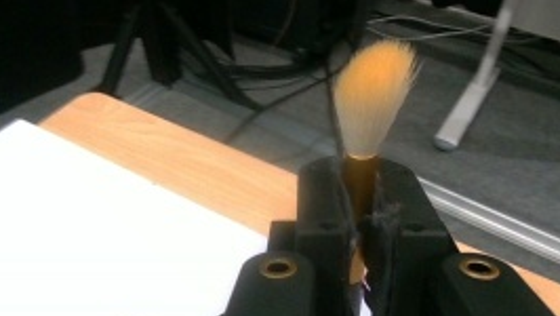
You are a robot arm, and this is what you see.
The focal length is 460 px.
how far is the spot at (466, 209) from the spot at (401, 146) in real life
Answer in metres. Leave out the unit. 0.29
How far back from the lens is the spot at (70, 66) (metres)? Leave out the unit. 1.41
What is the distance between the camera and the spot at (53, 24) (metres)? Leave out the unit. 1.30
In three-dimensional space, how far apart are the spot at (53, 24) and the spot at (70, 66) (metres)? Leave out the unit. 0.14
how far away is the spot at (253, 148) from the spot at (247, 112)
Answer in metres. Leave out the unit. 0.17
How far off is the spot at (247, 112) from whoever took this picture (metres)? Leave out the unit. 1.54
